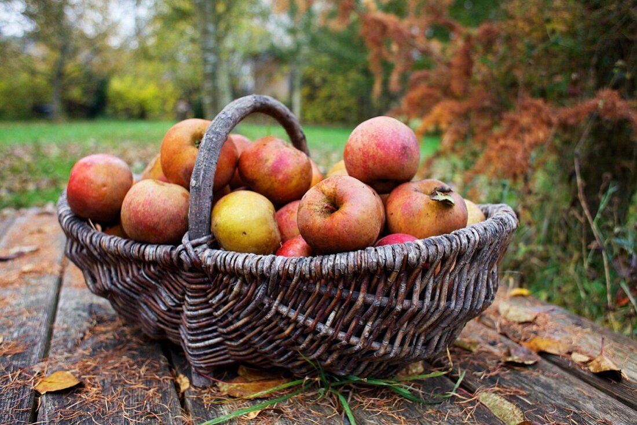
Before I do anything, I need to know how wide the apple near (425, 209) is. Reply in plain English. It measures about 7.6 cm.
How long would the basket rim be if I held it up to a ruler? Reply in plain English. It's about 41.1 cm long.
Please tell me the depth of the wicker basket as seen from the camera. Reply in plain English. 49.8 cm or so.
